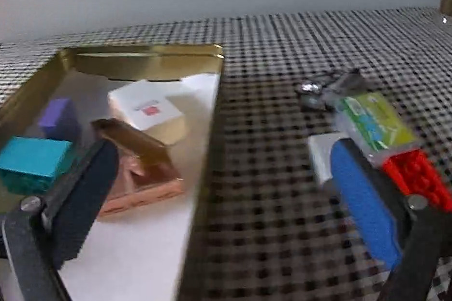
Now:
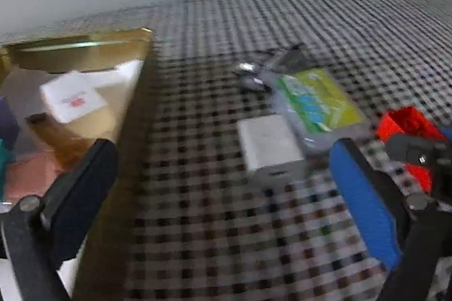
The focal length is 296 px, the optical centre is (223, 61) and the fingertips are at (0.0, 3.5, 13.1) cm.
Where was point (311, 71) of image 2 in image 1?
[369, 94]
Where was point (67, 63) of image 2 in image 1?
[133, 71]
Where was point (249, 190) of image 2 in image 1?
[318, 199]
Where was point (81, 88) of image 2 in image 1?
[152, 96]
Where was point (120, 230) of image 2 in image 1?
[198, 234]
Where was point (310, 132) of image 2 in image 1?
[372, 149]
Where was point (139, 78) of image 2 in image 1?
[216, 91]
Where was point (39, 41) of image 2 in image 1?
[99, 47]
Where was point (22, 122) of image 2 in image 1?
[87, 126]
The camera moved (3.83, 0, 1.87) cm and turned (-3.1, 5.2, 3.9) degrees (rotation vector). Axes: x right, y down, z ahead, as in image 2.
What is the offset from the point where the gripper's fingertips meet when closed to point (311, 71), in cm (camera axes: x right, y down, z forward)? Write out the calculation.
Same point in image 1: (369, 94)
Lens distortion: too large to triangulate
Depth ≈ 24.1 cm
Right of the camera ≈ 7.4 cm
Down from the camera ≈ 0.9 cm
From the fingertips = (right, down, depth) - fingertips = (7.4, 0.9, 24.1) - (0.0, 3.5, 13.1) = (7.4, -2.6, 11.0) cm
Is that point where the fingertips would close? no
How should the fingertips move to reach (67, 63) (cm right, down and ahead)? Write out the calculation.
Same point in image 1: (133, 71)
Lens distortion: too large to triangulate
Depth ≈ 29.4 cm
Right of the camera ≈ -17.2 cm
Down from the camera ≈ 0.2 cm
From the fingertips = (right, down, depth) - fingertips = (-17.2, 0.2, 29.4) - (0.0, 3.5, 13.1) = (-17.2, -3.3, 16.3) cm
Is that point where the fingertips would close? no
